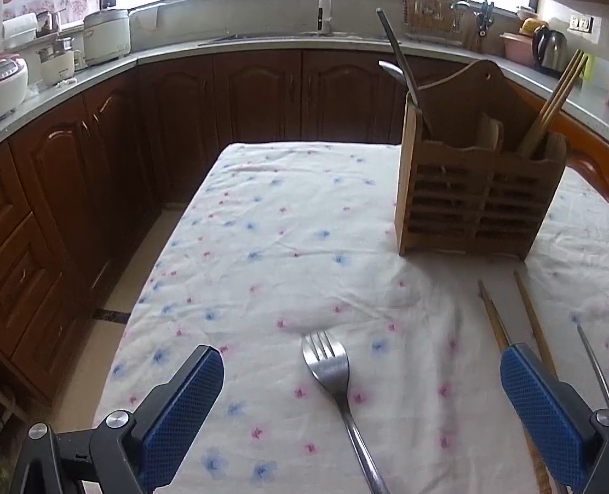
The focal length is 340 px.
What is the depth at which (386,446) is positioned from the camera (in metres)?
0.20

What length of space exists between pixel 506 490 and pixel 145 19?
6.244 ft

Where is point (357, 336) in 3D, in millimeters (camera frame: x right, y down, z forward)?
(42, 73, 275)

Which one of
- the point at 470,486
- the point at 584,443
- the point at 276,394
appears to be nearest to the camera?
the point at 584,443

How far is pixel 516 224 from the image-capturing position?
0.30 meters

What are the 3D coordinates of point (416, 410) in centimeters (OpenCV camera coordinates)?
(7.6, 11.7, 21.7)

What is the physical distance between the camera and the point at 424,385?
0.23 metres

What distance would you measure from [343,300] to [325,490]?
169 mm

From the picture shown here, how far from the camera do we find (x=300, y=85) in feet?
3.60

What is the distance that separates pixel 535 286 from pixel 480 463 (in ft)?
0.64

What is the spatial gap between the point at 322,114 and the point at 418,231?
925 mm

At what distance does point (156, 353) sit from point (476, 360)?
0.26m

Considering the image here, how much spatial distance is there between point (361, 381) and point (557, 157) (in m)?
0.27

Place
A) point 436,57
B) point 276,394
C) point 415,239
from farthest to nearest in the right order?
point 436,57 → point 415,239 → point 276,394

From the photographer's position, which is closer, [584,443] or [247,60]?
[584,443]

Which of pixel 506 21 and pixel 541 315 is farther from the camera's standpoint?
pixel 506 21

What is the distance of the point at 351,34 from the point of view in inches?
52.40

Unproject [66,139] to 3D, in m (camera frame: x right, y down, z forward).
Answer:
(-0.718, -0.305, 0.815)

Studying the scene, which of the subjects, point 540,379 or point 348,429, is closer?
point 540,379

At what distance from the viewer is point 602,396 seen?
7.26 inches

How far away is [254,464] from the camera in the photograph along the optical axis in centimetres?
19.3

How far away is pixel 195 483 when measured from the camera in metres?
0.18

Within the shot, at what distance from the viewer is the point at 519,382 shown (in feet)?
0.29
